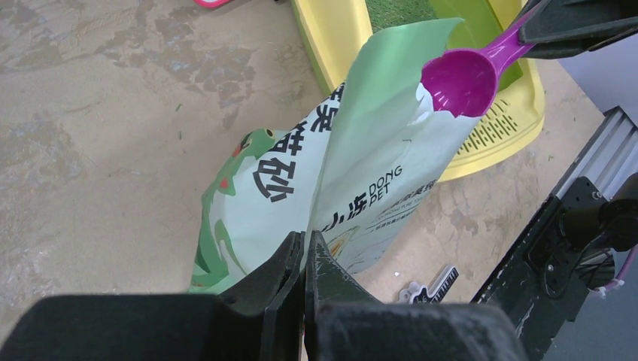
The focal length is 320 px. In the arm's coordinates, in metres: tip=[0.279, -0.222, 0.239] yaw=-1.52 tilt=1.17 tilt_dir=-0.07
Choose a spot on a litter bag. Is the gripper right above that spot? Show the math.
Litter bag: pixel (338, 177)
Where the gripper would land: (260, 268)
Gap right in the image ~ 0.012 m
Gap up in the image ~ 0.027 m
Image right, in the arm's axes = (cos(yaw), sin(yaw)) = (cos(-1.52), sin(-1.52)) = (0.051, -0.999)
Image up, in the arm's axes = (-sin(yaw), cos(yaw)) = (0.999, 0.051)
Move = gap right * image right + gap up * image up = 0.012 * (0.051, -0.999) + 0.027 * (0.999, 0.051) = (0.028, -0.011) m
Target = tip + move = (0.279, -0.222) + (0.028, -0.011) = (0.307, -0.233) m
Length of the move = sqrt(0.028**2 + (-0.011)**2) = 0.030 m
Lined up (within 0.02 m)? 0.030 >= 0.02, so no
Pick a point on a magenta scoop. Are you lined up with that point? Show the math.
Magenta scoop: pixel (461, 74)
Where the gripper would land: (260, 268)
Gap right in the image ~ 0.126 m
Gap up in the image ~ 0.135 m
Image right, in the arm's axes = (cos(yaw), sin(yaw)) = (cos(-1.52), sin(-1.52)) = (0.051, -0.999)
Image up, in the arm's axes = (-sin(yaw), cos(yaw)) = (0.999, 0.051)
Move = gap right * image right + gap up * image up = 0.126 * (0.051, -0.999) + 0.135 * (0.999, 0.051) = (0.141, -0.119) m
Target = tip + move = (0.279, -0.222) + (0.141, -0.119) = (0.420, -0.341) m
Length of the move = sqrt(0.141**2 + (-0.119)**2) = 0.185 m
Lined up (within 0.02 m)? 0.185 >= 0.02, so no
